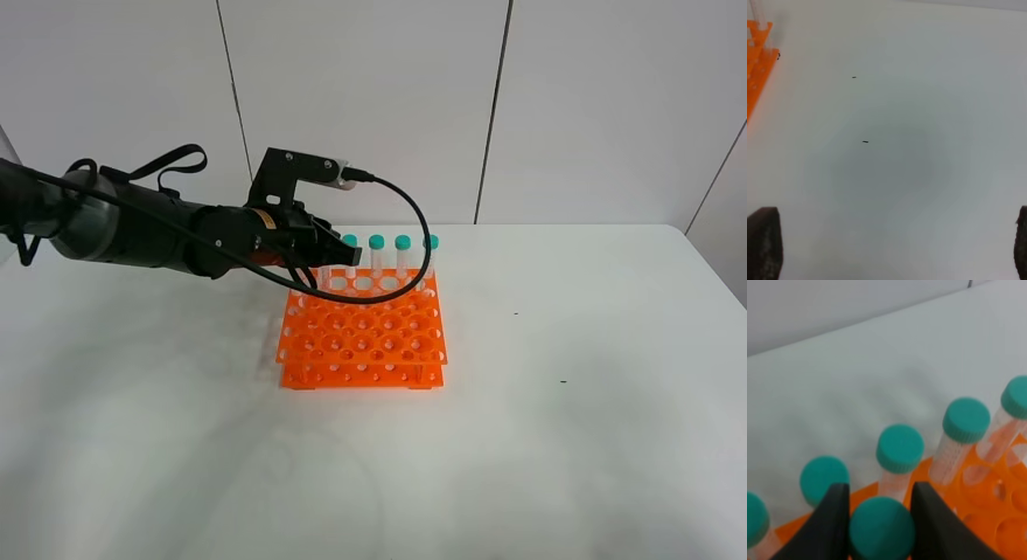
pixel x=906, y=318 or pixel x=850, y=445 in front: pixel x=850, y=445
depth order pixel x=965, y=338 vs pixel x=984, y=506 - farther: pixel x=965, y=338
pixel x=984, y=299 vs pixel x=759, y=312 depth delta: 0.073 m
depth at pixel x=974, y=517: 0.178 m
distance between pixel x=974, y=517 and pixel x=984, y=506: 0.009 m
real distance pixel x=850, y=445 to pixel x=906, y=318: 0.148 m
